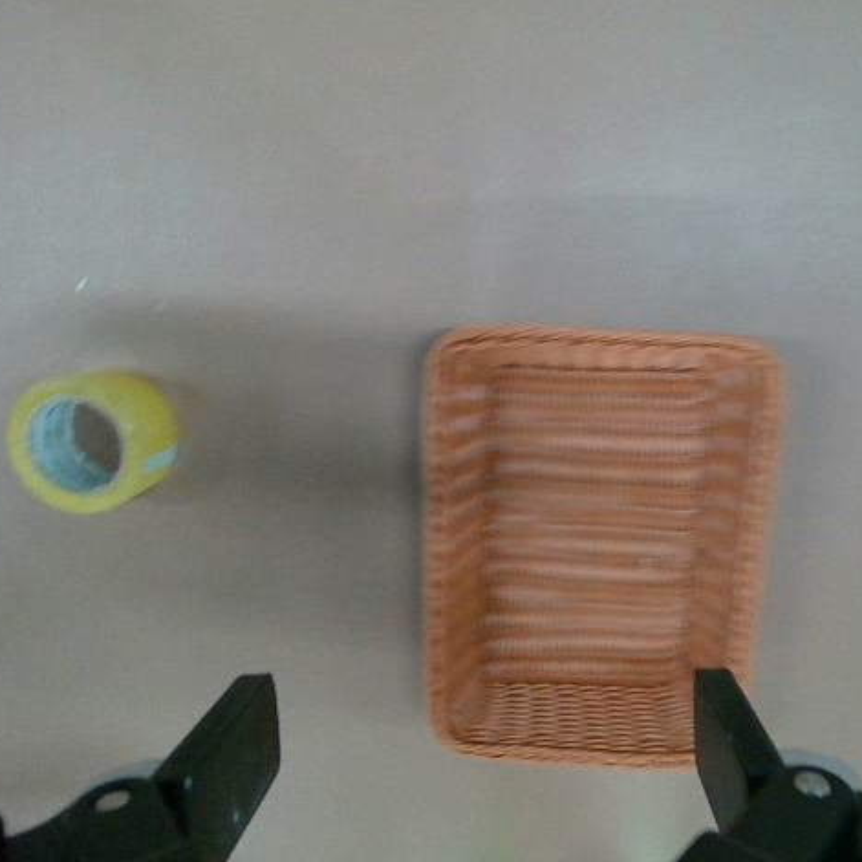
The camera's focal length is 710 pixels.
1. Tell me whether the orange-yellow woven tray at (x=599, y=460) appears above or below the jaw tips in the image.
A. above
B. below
A
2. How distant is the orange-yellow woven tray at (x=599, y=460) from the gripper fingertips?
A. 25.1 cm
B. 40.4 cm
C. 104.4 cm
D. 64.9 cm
B
